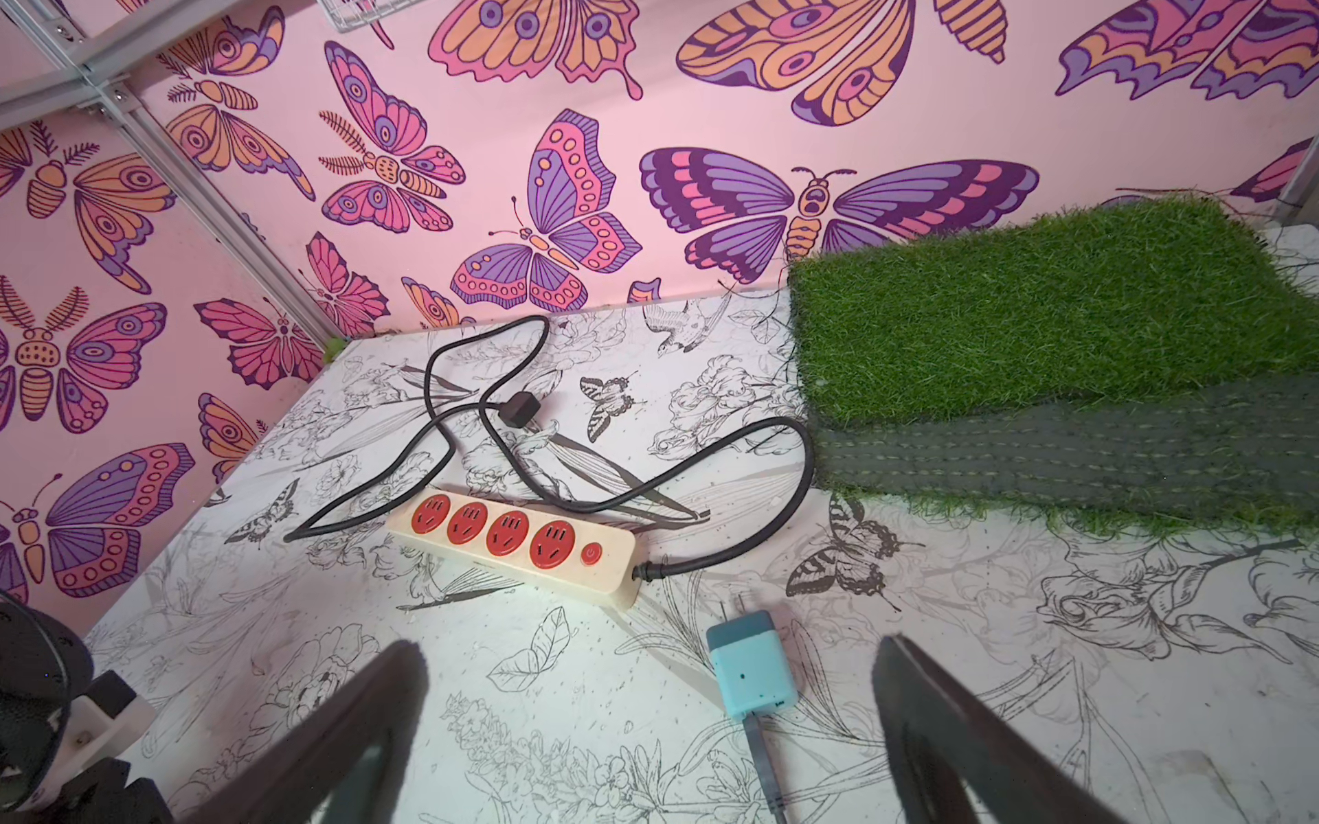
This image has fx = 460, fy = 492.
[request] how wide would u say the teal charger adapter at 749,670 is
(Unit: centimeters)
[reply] 4.1 cm
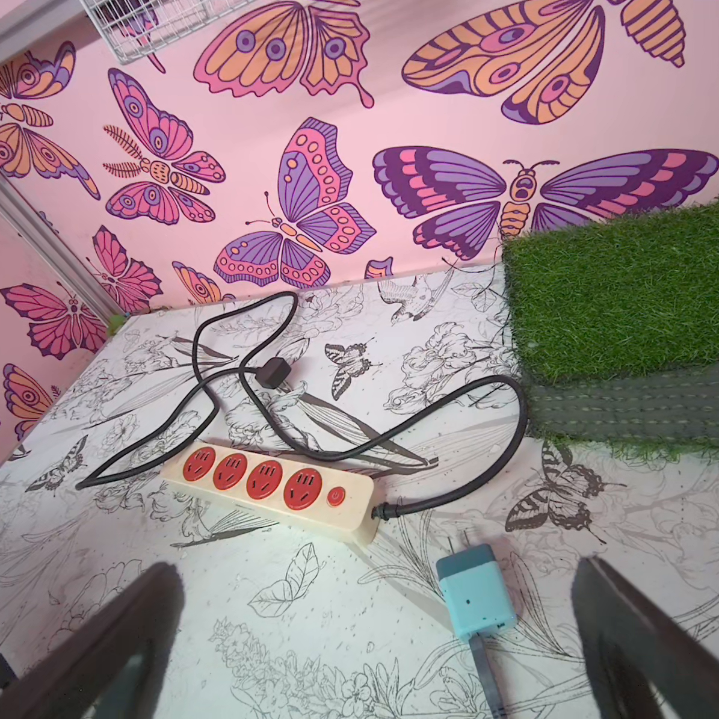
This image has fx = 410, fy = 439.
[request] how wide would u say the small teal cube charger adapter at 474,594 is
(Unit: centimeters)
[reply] 4.1 cm
